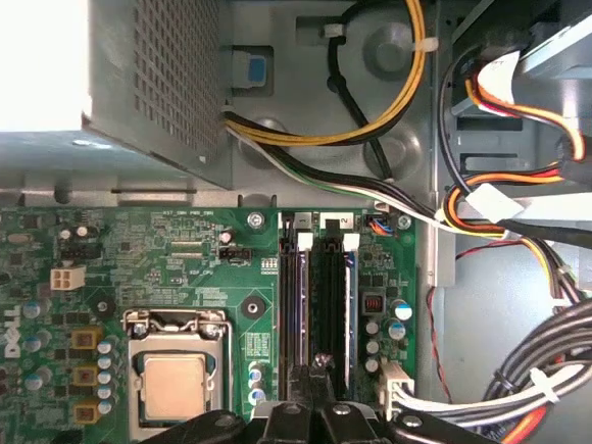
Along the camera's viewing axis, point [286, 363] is 0.181m out.
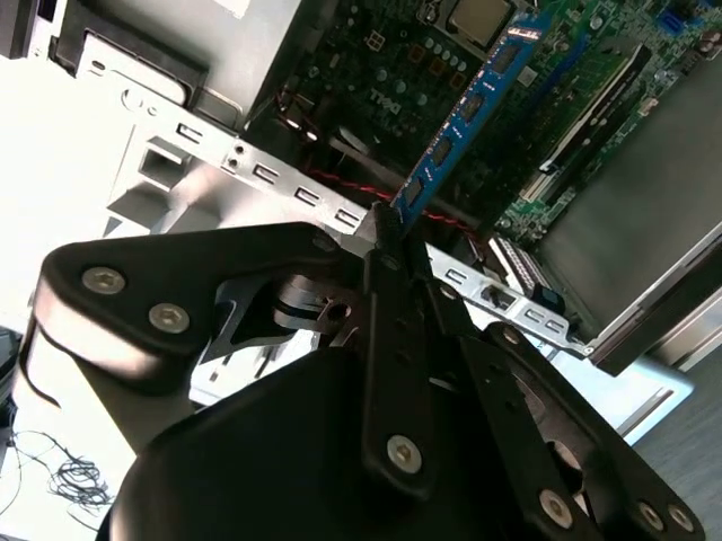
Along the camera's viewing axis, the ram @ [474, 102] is 0.148m out.
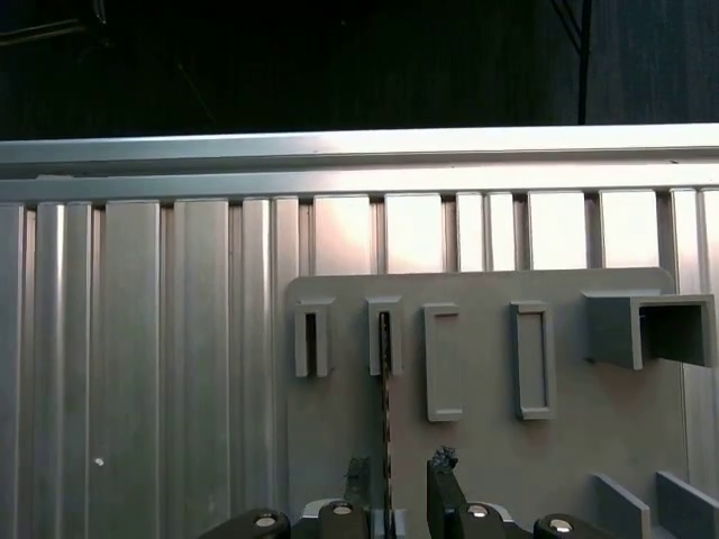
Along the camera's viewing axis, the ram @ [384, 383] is 0.220m out.
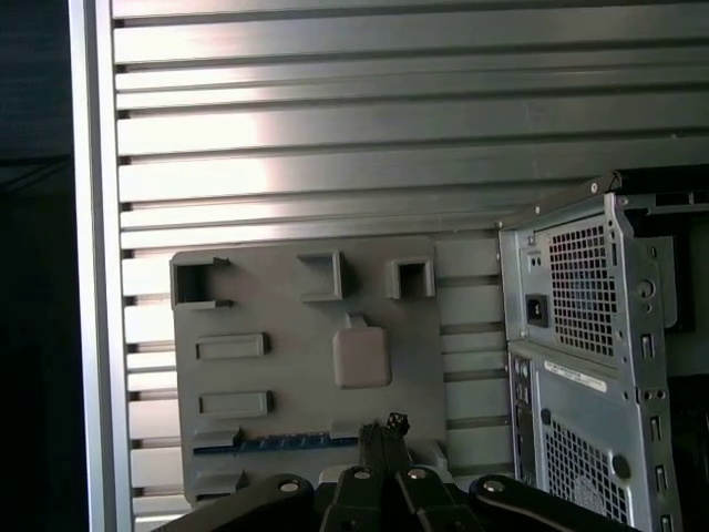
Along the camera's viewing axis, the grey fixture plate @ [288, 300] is 0.361m out.
